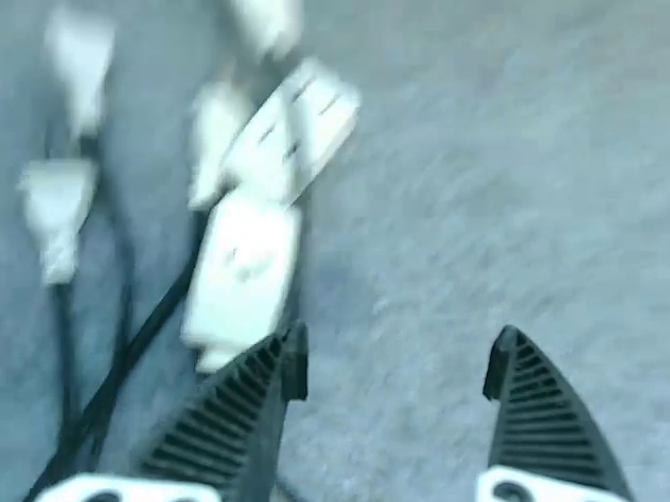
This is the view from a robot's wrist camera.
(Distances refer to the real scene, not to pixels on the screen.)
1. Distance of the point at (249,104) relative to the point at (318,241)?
about 6.5cm
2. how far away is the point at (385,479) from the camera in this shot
about 16.9cm
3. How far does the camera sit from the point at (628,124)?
about 21.4cm
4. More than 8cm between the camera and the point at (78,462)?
yes
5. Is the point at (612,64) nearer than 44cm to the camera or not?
yes
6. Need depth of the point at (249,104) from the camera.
about 19.9cm
